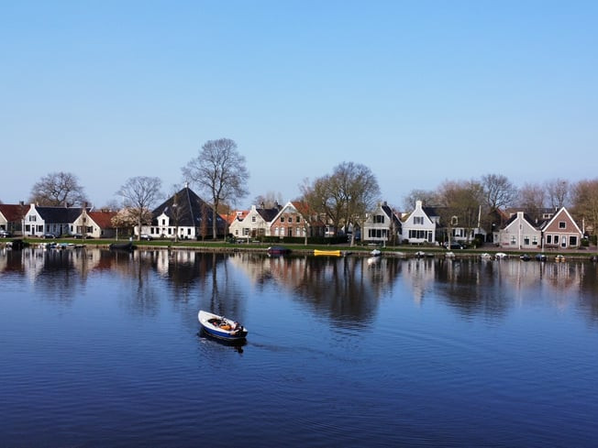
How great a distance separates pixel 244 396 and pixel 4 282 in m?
32.3

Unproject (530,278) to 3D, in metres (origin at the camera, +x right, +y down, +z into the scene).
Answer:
(20.25, 4.82, 52.26)

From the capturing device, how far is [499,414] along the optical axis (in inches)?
703

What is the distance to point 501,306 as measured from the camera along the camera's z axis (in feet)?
121

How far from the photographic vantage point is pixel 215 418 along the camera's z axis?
1730 centimetres

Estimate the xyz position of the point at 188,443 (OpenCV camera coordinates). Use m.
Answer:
(-2.82, 5.62, 15.50)

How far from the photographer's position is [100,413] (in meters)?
17.4

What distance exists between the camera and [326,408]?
18139 mm

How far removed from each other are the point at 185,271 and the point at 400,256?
2969 centimetres

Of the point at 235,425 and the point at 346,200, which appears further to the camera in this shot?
the point at 346,200

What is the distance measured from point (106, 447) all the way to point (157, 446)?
48.1 inches

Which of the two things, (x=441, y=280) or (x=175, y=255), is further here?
(x=175, y=255)

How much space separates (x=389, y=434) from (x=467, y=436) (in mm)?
2118

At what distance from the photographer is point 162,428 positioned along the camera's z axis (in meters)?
16.4

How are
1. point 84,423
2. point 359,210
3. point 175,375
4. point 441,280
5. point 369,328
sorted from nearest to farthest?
point 84,423 < point 175,375 < point 369,328 < point 441,280 < point 359,210

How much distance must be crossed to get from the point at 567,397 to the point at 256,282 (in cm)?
2965

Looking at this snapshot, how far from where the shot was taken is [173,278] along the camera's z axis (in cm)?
4882

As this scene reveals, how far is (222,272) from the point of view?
53.5m

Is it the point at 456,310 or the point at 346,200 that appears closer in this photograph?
the point at 456,310

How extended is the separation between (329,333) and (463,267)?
37916 millimetres

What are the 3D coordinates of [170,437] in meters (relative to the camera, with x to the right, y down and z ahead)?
(-3.36, 5.58, 15.88)

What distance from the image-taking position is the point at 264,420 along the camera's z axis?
56.4 ft

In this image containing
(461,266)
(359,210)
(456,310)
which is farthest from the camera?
(359,210)
